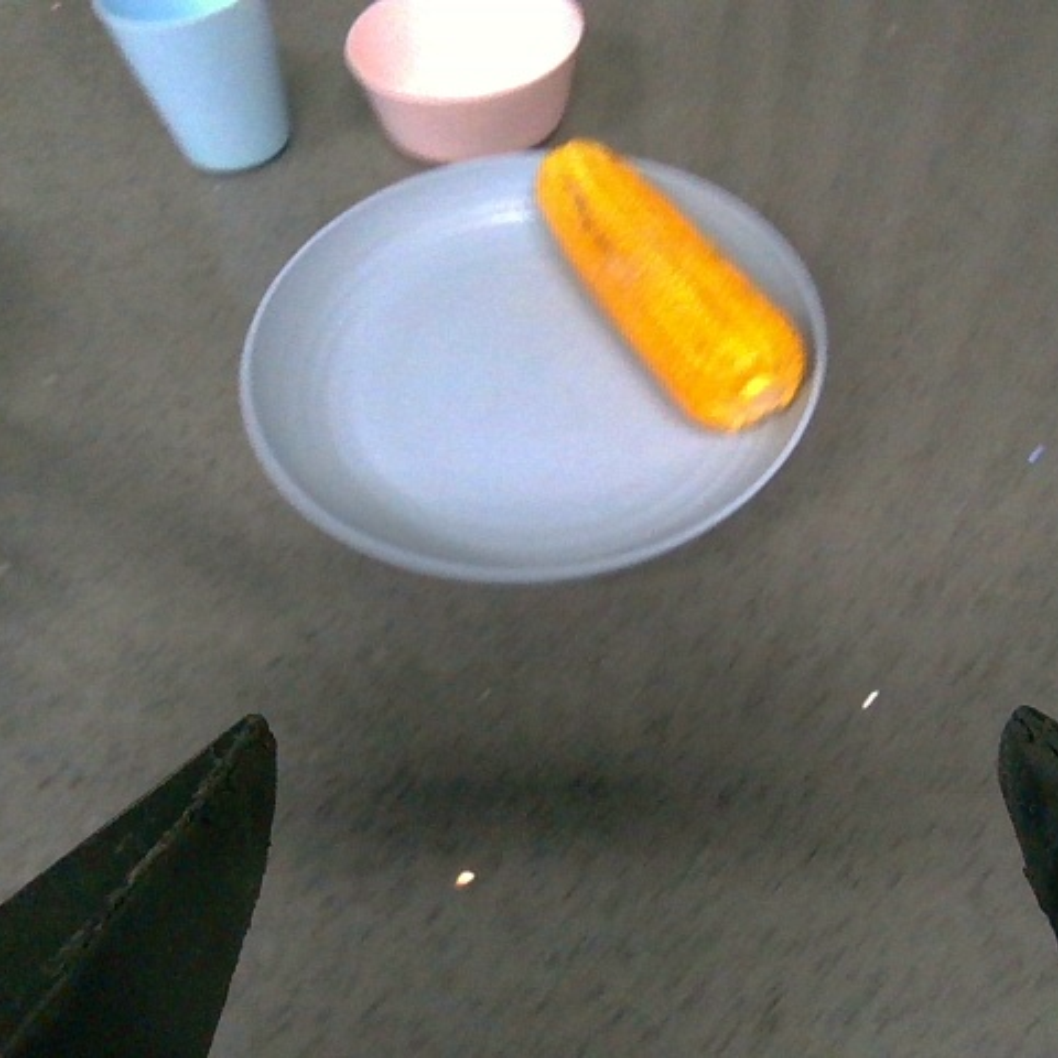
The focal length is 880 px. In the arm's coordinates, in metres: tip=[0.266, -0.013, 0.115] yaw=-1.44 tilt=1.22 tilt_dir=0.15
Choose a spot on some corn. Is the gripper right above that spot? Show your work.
Corn: at (721, 347)
Spot straight below the gripper: (625, 1038)
Offset right in the image ~ 0.042 m
Offset up in the image ~ 0.203 m
Image right, in the arm's axes = (cos(yaw), sin(yaw)) = (cos(-1.44), sin(-1.44)) = (0.130, -0.991)
Image up, in the arm's axes = (-sin(yaw), cos(yaw)) = (0.991, 0.130)
Move = offset right * image right + offset up * image up = 0.042 * (0.130, -0.991) + 0.203 * (0.991, 0.130) = (0.207, -0.015) m
New position = tip + move = (0.266, -0.013) + (0.207, -0.015) = (0.473, -0.028) m
Distance to move = sqrt(0.207**2 + (-0.015)**2) = 0.208 m
Lined up (within 0.02 m)? 0.208 >= 0.02, so no
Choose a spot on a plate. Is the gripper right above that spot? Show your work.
Plate: at (452, 413)
Spot straight below the gripper: (625, 1038)
Offset right in the image ~ -0.060 m
Offset up in the image ~ 0.216 m
Image right, in the arm's axes = (cos(yaw), sin(yaw)) = (cos(-1.44), sin(-1.44)) = (0.130, -0.991)
Image up, in the arm's axes = (-sin(yaw), cos(yaw)) = (0.991, 0.130)
Move = offset right * image right + offset up * image up = -0.060 * (0.130, -0.991) + 0.216 * (0.991, 0.130) = (0.206, 0.088) m
New position = tip + move = (0.266, -0.013) + (0.206, 0.088) = (0.472, 0.075) m
Distance to move = sqrt(0.206**2 + 0.088**2) = 0.224 m
Lined up (within 0.02 m)? 0.224 >= 0.02, so no
